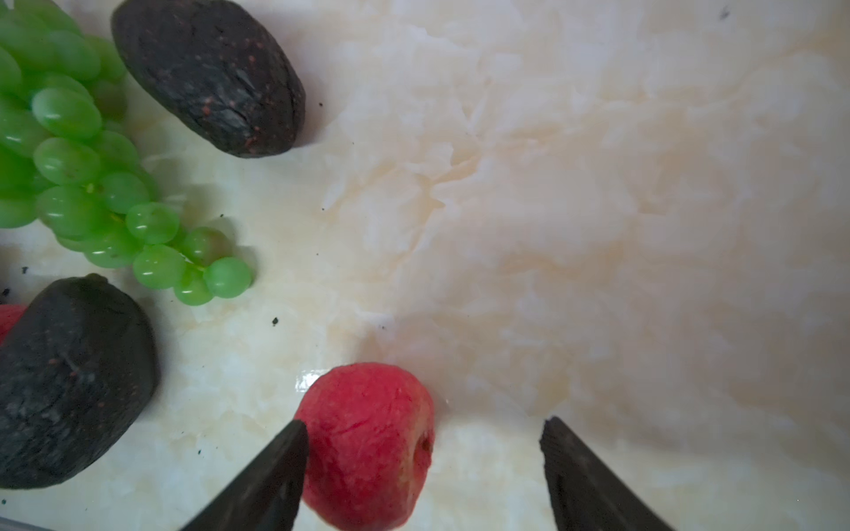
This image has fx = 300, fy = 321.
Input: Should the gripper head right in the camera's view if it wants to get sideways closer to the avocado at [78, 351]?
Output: no
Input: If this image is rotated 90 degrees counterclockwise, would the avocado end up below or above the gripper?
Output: below
